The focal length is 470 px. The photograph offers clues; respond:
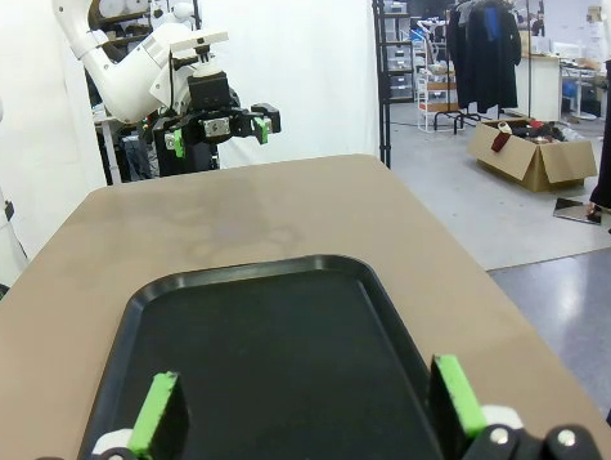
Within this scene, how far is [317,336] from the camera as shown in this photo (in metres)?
0.399

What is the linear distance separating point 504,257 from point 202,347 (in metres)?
2.291

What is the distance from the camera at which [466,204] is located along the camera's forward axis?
121.63 inches

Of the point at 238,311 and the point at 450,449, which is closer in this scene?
the point at 450,449

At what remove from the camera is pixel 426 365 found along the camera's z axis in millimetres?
348

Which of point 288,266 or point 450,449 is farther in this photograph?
point 288,266

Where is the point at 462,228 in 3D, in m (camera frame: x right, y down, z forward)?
(0.954, -0.007, 2.747)

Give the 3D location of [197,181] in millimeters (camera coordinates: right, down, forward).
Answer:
(-202, -92, 859)

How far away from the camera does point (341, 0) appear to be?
227.0 centimetres

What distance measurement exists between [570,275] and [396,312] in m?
2.116

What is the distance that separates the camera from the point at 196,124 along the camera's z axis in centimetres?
53.9

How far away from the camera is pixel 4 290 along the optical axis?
0.684m

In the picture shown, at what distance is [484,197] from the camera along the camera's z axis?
125.16 inches

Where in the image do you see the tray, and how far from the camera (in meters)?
[284,382], 0.348 meters

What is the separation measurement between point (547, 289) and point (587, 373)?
1.996ft

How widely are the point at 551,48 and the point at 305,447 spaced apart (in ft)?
20.441

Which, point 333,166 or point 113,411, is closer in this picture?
point 113,411

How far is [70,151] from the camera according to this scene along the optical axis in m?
1.687
